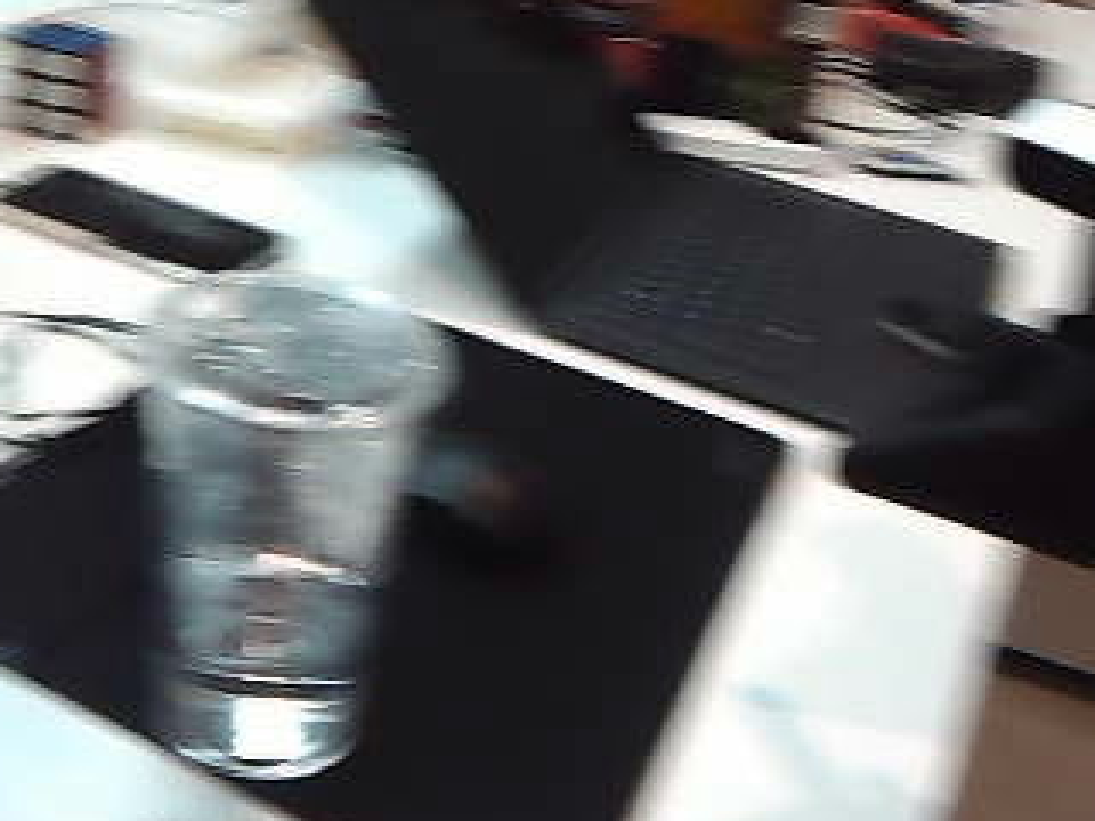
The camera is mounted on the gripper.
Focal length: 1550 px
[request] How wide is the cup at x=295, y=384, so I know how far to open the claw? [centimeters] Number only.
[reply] 7.8
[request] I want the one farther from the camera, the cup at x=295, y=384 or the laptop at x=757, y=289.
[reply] laptop
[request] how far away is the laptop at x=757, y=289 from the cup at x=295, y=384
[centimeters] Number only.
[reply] 50.5
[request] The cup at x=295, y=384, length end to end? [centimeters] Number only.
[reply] 16.2
